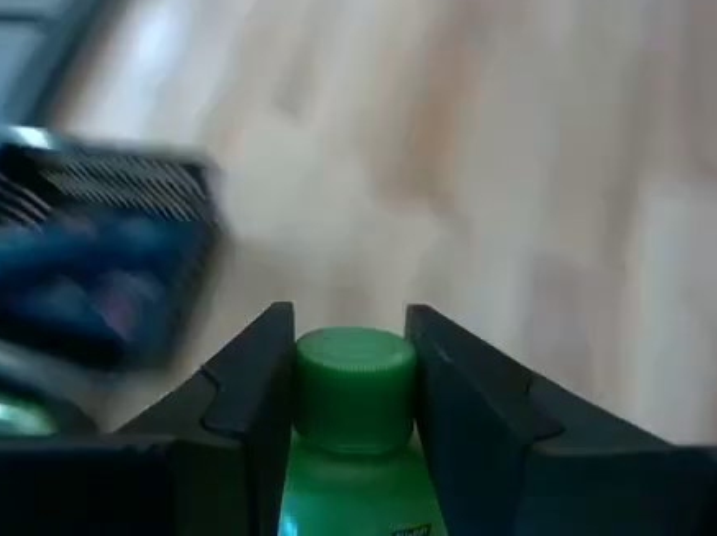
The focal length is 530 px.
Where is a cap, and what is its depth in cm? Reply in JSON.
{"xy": [356, 361], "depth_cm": 8.7}
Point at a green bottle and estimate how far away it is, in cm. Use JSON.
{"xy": [360, 492], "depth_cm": 8.4}
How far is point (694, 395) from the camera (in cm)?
20.1
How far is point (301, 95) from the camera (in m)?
0.32
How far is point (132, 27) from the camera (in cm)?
38.6
